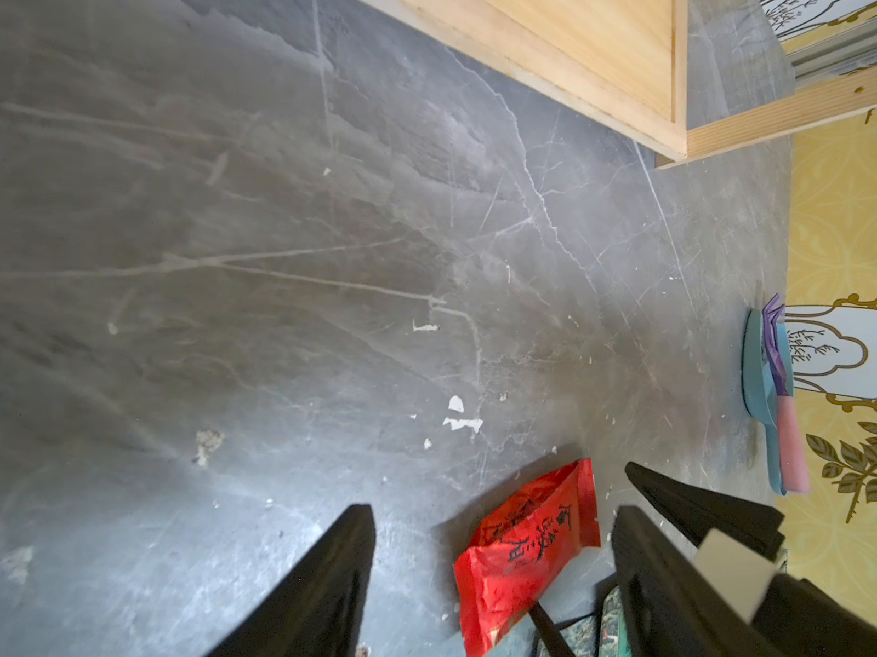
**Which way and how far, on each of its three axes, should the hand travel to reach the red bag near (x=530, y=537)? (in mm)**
22 millimetres to the right, 87 millimetres down, 56 millimetres forward

